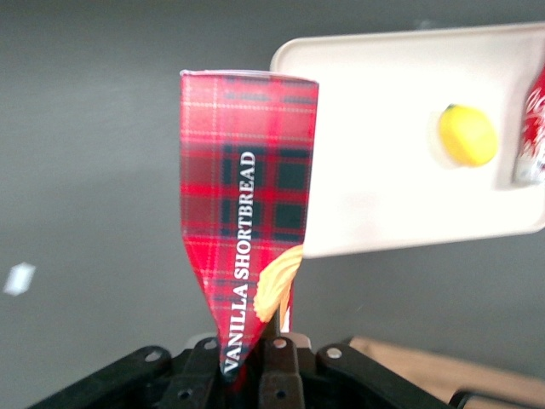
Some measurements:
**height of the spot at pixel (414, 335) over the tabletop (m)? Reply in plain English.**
It's 0.000 m up.

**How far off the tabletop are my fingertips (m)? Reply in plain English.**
I'd estimate 0.270 m.

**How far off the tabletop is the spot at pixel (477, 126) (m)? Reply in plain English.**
It's 0.044 m up.

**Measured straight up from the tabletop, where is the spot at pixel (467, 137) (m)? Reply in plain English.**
Its height is 0.041 m.

